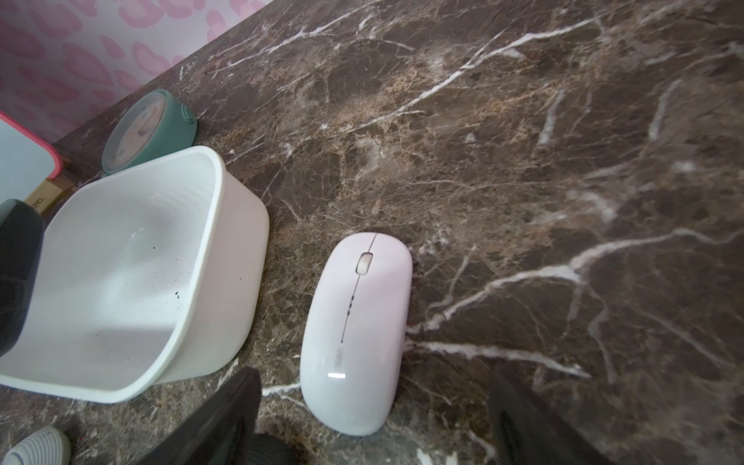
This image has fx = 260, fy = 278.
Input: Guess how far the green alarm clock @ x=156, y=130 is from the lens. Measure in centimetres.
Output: About 31.5 cm
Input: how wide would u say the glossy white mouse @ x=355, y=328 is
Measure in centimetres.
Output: About 5.7 cm
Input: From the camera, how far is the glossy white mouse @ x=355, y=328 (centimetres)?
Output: About 14.3 cm
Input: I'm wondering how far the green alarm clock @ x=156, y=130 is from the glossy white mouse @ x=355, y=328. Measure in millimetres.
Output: About 345 mm
